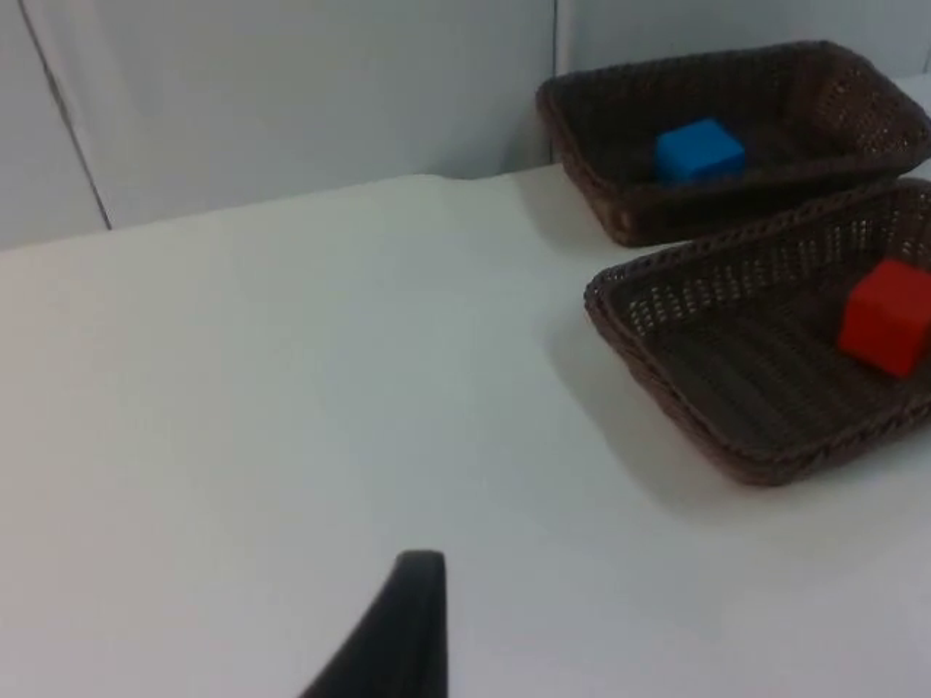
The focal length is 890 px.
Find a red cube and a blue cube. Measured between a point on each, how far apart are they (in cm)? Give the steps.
Red cube: pixel (883, 319), depth ≈ 56.1 cm
Blue cube: pixel (700, 149), depth ≈ 68.8 cm
Gap across the image ≈ 16.0 cm
Depth gap = 68.8 - 56.1 = 12.7 cm
Straight-line distance = √(gap across the image² + depth gap²) = √(16.0² + 12.7²) = 20.4 cm
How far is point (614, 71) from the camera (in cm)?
76.9
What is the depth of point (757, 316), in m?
0.626
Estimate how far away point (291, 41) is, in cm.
68.3
